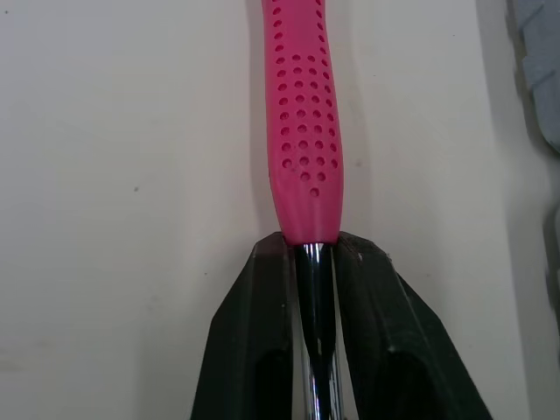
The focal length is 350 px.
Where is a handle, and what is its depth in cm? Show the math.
Pixel: (302, 114)
Endpoints: (268, 122), (338, 120)
Span in pixels = √((338 - 268)² + (122 - 120)²) = 70 px
Actual span ≈ 1.9 cm
Distance = focal length × actual span / span in pixels = 350 × 1.9 / 70 = 9.5 cm
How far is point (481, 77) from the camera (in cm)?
12.3
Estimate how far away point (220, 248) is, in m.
0.103
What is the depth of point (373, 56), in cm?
12.3
